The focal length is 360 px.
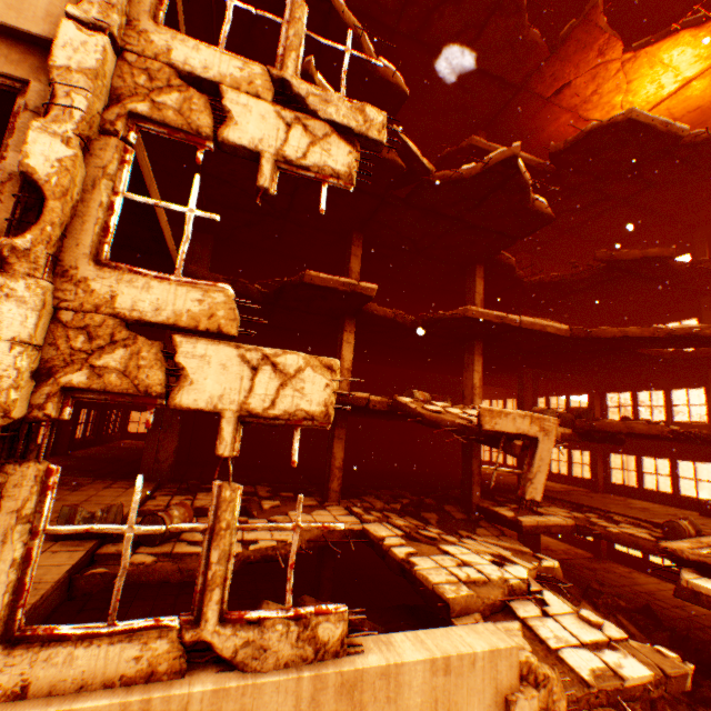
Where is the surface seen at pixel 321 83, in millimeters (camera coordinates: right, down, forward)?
(-686, -5501, 7199)

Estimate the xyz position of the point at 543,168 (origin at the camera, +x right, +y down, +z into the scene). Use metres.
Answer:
(6.77, -6.73, 12.79)

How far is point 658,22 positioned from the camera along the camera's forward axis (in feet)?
43.0

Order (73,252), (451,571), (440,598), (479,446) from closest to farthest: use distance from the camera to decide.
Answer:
(73,252) → (440,598) → (451,571) → (479,446)

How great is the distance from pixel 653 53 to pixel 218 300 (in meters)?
16.3

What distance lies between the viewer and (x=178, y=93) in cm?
367

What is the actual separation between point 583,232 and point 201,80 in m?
17.5

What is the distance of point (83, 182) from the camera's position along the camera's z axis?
126 inches

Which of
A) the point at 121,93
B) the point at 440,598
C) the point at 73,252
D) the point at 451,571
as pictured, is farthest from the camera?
the point at 451,571

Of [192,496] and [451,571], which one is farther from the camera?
[192,496]

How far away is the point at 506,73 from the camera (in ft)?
40.9

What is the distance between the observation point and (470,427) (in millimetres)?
7828

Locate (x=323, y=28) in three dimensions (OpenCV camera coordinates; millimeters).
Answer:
(-732, -7564, 8219)

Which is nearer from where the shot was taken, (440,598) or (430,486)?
(440,598)

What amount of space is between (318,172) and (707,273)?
52.4ft

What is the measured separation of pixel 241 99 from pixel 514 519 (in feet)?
38.5

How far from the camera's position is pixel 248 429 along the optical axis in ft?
56.7

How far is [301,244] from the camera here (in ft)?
43.8

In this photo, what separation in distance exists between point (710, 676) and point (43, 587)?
1232cm

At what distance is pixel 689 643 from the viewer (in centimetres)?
830

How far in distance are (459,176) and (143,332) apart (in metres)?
14.9

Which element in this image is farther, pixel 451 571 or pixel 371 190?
pixel 371 190

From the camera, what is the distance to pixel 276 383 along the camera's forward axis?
3545 mm
